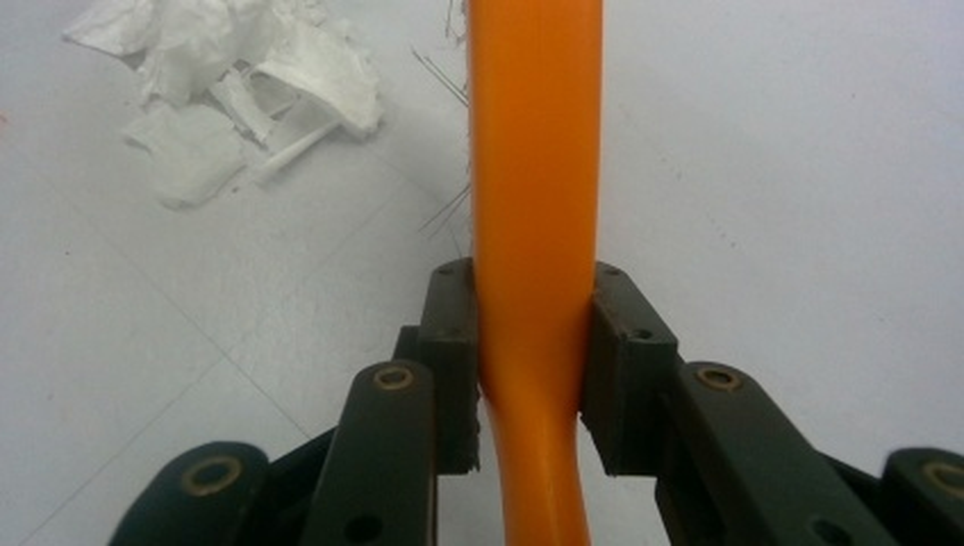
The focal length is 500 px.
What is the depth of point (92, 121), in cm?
20.6
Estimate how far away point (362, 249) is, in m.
0.181
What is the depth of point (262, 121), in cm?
20.6
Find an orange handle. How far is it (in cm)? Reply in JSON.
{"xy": [533, 37], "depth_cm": 7.8}
